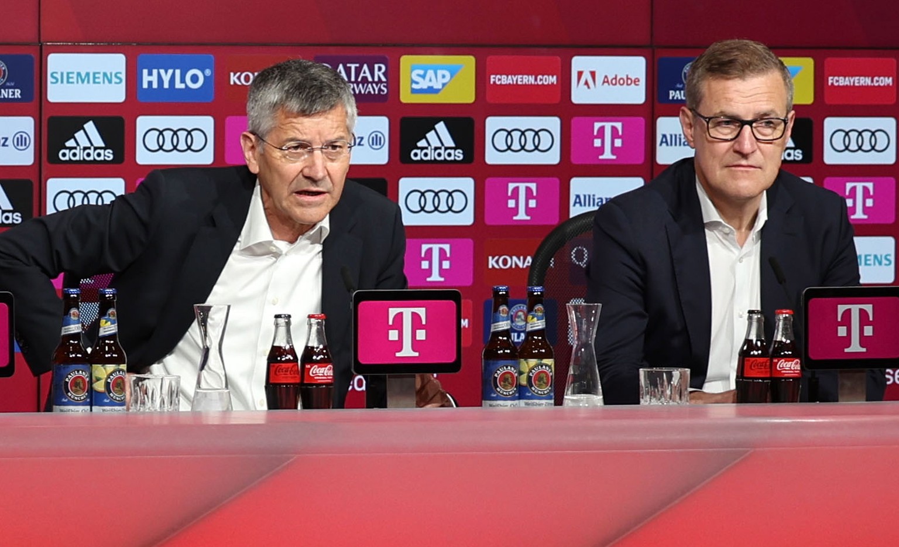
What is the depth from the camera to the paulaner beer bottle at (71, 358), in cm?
861.4
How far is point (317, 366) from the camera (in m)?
8.633
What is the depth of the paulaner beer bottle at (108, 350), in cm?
864.5
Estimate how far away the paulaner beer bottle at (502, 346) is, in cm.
869.6
